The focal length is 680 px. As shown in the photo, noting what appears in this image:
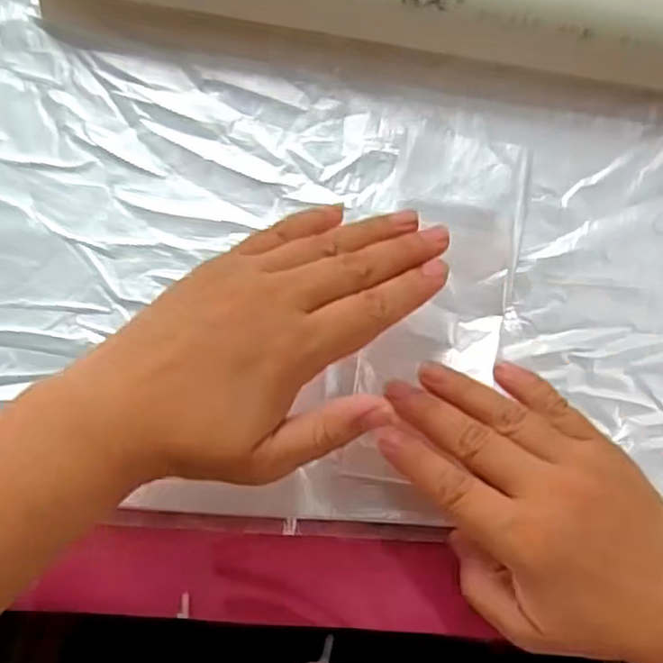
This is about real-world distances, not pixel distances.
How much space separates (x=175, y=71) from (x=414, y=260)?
6.00 inches

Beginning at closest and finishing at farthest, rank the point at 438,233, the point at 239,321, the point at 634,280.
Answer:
the point at 239,321
the point at 438,233
the point at 634,280

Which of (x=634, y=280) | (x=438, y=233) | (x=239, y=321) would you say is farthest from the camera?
(x=634, y=280)

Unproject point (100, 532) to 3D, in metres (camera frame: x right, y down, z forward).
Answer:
(-0.100, 0.090, 0.302)

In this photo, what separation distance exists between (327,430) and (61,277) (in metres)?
0.16

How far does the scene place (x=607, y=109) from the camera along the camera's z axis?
332mm

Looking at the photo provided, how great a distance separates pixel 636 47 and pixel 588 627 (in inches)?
9.73

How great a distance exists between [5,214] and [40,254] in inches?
0.91

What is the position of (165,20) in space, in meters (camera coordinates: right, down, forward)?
(-0.073, -0.139, 0.346)

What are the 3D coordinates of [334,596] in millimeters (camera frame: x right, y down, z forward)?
(2, 123, 301)

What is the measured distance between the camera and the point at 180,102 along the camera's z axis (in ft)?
1.11

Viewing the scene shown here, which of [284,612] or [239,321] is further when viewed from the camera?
[284,612]

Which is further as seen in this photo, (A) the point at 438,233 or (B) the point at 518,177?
(B) the point at 518,177

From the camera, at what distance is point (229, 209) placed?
329mm

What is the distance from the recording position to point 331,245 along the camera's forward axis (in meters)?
0.27

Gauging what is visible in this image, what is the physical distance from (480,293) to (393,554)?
0.13 m

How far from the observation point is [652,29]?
301 mm

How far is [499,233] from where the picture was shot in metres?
0.31

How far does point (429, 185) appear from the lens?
1.058 feet

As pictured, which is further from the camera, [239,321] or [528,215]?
[528,215]

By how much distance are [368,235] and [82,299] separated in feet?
0.45

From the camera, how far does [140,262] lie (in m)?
0.33

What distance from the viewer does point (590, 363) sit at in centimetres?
30.6
